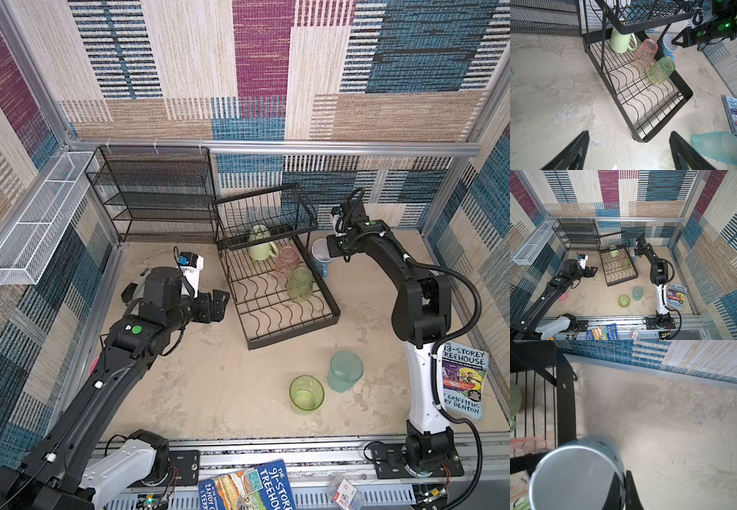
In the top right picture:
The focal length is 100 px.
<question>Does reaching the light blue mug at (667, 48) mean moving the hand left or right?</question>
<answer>From what I can see, right.</answer>
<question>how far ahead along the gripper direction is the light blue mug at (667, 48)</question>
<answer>0.364 m more.</answer>
